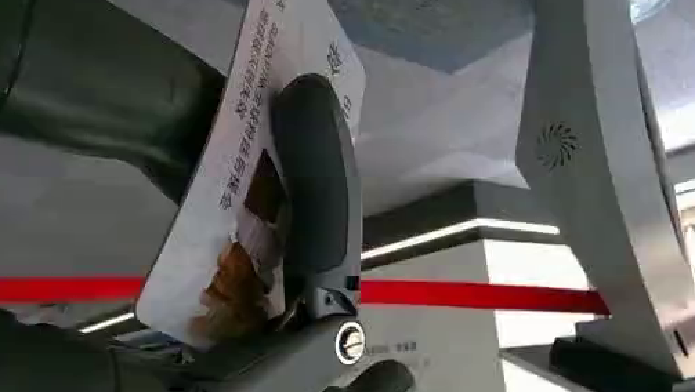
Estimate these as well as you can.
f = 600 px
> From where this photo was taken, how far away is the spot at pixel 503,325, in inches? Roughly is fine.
About 124 inches.
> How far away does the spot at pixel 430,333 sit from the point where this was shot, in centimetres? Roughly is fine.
Roughly 341 centimetres from the viewpoint.
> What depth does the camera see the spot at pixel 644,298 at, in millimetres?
Estimated at 1095 millimetres.
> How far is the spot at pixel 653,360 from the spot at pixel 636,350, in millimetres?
My estimate is 32 millimetres.
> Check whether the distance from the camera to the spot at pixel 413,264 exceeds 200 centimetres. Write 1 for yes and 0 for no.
1
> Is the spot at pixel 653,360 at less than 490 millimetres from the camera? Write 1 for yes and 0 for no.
0
